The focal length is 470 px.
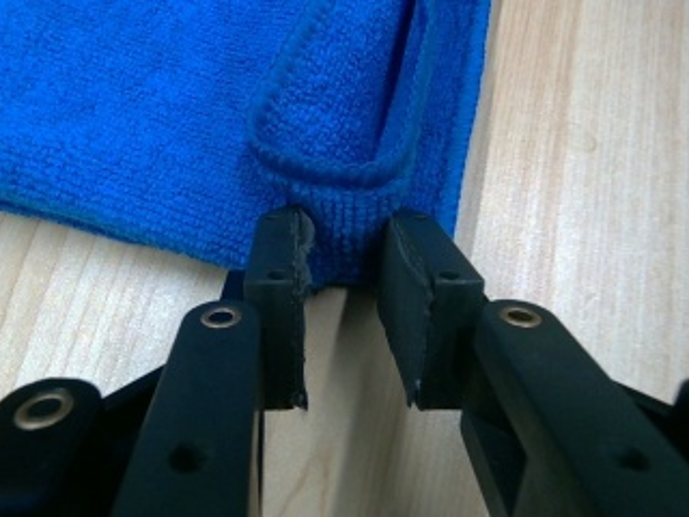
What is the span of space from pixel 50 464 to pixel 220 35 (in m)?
0.121

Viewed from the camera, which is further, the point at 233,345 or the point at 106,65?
the point at 106,65

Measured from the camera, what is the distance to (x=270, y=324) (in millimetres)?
76

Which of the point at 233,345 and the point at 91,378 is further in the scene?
the point at 91,378

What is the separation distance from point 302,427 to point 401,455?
0.022 m

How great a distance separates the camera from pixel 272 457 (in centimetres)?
10.2

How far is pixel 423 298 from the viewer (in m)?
0.078

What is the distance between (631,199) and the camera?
12.1 cm

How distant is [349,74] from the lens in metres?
0.105

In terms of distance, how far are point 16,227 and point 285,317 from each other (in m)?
0.099

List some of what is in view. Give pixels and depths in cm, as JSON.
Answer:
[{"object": "cloth", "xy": [177, 119], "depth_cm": 11.8}]

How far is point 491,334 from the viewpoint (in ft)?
0.233

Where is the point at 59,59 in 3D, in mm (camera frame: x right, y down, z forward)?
(-84, -59, 131)

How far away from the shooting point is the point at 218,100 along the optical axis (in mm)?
121

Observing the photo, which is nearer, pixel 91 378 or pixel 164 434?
pixel 164 434

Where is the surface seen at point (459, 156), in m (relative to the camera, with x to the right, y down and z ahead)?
(0.027, -0.025, 0.115)

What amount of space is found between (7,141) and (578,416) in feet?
0.460

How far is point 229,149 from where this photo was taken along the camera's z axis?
113mm
